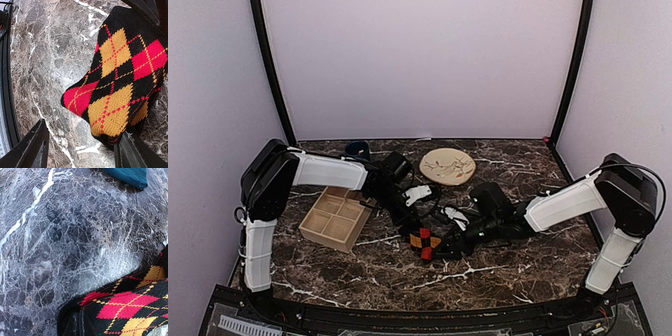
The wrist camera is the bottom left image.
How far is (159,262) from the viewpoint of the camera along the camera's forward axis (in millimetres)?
117

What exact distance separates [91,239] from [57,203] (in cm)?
4.8

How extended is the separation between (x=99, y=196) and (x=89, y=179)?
0.024m

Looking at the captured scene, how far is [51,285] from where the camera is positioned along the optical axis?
0.324 ft

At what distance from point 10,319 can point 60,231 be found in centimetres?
9.8

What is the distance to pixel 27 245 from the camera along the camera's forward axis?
0.099 m

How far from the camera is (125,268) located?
0.376 ft

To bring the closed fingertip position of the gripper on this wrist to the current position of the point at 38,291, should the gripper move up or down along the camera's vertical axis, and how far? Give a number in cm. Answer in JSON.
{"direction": "up", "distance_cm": 1.7}

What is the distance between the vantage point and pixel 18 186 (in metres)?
0.103

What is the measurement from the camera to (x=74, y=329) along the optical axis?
0.063m

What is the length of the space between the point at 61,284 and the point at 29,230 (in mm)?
57

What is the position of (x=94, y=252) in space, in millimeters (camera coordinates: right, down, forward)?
(9, 0, 110)

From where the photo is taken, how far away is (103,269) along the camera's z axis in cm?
11.0

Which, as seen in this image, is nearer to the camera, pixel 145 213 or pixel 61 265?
pixel 61 265

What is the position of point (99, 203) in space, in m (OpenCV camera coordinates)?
(0.016, -0.050, 0.117)

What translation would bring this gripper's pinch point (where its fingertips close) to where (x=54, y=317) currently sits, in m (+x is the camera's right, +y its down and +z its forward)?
(-0.023, 0.008, 0.005)

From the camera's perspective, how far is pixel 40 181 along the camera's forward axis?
108mm

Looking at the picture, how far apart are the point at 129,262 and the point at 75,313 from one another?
0.072m

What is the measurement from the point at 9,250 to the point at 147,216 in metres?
0.155

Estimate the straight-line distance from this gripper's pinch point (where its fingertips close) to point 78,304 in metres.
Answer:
0.009

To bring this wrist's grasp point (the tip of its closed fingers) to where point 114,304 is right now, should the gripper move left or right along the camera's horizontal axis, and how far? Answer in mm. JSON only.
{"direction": "right", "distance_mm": 29}

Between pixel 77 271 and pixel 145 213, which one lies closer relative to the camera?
pixel 77 271

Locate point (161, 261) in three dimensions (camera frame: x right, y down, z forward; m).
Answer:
(0.090, 0.010, 0.119)

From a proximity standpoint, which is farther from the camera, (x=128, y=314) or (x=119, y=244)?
(x=119, y=244)

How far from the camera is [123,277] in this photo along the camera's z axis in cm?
11.3
